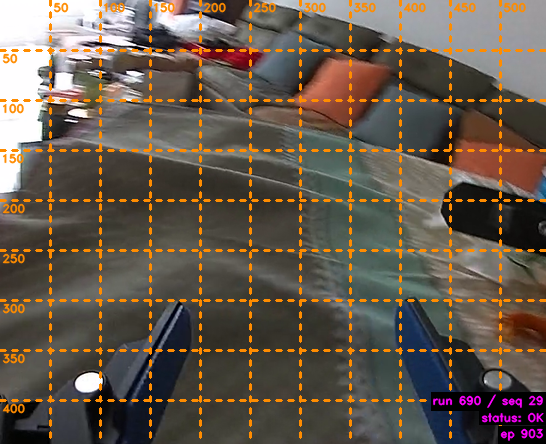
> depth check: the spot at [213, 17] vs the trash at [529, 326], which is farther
spot at [213, 17]
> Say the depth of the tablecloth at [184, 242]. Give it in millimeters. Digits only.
218
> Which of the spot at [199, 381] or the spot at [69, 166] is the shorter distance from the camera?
spot at [199, 381]
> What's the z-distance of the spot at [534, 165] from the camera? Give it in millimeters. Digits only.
1124
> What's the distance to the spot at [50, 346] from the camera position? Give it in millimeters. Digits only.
133
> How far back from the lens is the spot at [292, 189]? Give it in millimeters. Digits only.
300
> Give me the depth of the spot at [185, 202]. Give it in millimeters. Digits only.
253
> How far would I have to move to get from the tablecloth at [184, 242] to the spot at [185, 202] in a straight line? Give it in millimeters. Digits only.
44
